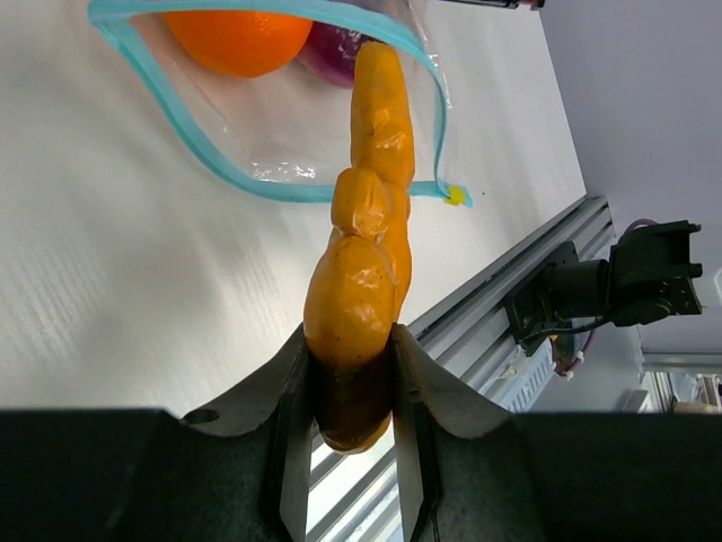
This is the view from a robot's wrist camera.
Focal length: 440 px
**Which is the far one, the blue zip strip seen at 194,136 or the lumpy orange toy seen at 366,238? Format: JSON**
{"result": "blue zip strip"}

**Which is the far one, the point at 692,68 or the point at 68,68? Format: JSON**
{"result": "point at 692,68"}

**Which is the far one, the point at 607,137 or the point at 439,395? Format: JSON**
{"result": "point at 607,137"}

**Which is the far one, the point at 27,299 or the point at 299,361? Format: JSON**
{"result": "point at 27,299"}

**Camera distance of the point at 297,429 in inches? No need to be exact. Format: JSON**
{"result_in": 3}

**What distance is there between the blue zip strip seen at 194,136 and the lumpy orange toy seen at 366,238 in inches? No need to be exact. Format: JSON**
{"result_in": 5}

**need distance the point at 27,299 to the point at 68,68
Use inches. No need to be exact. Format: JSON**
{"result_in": 4}

